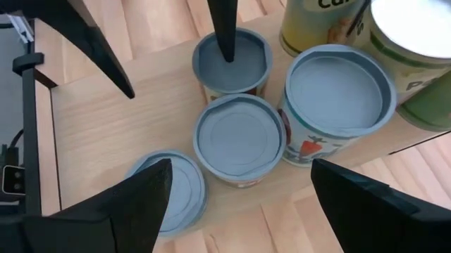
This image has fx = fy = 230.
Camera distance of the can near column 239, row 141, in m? ~0.163 m.
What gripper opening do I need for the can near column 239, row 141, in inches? ~2.5 in.
